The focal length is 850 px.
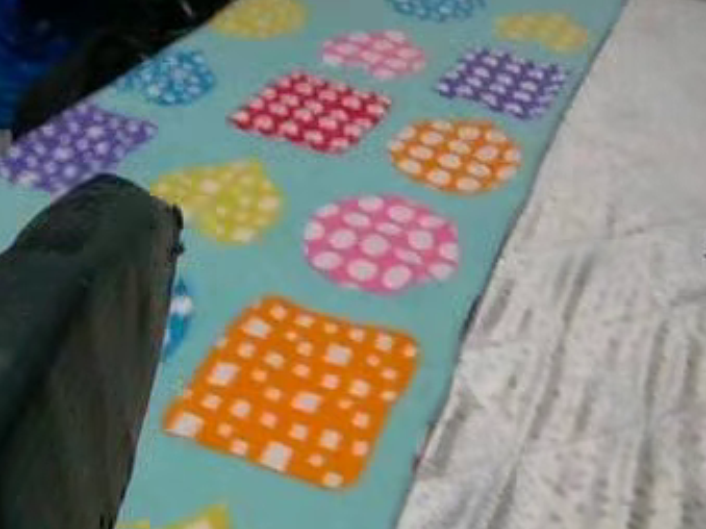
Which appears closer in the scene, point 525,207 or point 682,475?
point 682,475

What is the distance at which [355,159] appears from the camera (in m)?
0.759

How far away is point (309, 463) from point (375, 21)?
0.622 meters

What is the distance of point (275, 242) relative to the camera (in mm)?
661

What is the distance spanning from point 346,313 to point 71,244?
530 millimetres

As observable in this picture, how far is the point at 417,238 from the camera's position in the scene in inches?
26.60

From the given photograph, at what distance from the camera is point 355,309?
2.000 ft

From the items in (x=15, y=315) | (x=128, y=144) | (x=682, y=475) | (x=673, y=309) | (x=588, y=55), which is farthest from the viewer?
(x=588, y=55)

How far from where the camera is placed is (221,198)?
0.704 metres

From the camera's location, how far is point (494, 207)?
2.346 ft

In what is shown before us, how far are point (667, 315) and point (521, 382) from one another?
0.456 feet

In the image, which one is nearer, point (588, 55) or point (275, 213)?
point (275, 213)

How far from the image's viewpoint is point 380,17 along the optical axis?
3.249 ft

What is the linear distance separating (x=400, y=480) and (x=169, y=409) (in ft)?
0.483

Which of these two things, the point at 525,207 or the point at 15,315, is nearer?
the point at 15,315

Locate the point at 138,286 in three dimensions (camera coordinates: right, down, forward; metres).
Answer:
(-0.021, 0.002, 0.086)

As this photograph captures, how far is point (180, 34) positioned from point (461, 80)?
1.147 feet

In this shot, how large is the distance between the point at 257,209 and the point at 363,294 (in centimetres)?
13.0

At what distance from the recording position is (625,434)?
1.761 feet

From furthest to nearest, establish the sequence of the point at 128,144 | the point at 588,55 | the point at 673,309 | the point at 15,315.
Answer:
1. the point at 588,55
2. the point at 128,144
3. the point at 673,309
4. the point at 15,315

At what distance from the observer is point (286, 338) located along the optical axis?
0.584 metres

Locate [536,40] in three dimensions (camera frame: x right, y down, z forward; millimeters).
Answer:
(214, -261, 968)

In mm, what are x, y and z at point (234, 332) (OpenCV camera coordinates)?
(-80, 45, 584)
